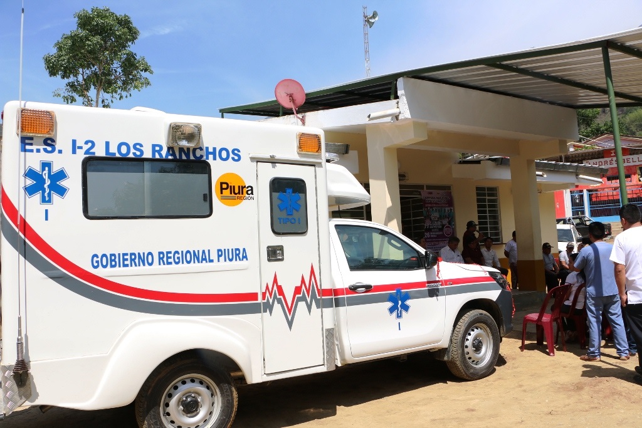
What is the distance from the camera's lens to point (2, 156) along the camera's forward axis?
4062mm

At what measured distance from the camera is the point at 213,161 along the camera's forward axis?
4762mm

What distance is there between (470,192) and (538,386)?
8.91 meters

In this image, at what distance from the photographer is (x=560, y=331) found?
24.8ft

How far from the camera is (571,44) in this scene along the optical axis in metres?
7.20

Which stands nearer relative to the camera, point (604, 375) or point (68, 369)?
point (68, 369)

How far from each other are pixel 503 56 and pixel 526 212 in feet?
17.1

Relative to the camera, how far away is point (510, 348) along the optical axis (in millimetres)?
7938

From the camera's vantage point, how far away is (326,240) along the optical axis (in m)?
5.28

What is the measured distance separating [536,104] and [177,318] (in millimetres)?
9038

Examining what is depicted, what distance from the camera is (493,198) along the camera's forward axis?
15.4 meters

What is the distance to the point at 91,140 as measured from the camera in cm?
429

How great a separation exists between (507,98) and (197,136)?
24.8 feet

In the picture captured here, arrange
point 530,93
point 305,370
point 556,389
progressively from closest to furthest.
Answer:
1. point 305,370
2. point 556,389
3. point 530,93

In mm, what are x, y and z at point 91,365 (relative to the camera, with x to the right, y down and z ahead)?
(-1630, 1076, 4113)

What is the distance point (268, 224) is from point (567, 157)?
13.1 metres

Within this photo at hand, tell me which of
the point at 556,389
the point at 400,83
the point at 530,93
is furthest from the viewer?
the point at 530,93

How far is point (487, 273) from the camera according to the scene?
6723mm

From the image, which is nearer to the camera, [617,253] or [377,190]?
[617,253]

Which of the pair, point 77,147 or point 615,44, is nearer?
point 77,147

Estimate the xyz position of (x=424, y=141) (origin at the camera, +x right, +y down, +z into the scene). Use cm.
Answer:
(185, -130, 1038)

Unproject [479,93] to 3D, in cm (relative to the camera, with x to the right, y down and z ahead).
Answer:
(277, -210, 1012)

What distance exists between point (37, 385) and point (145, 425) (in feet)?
2.73
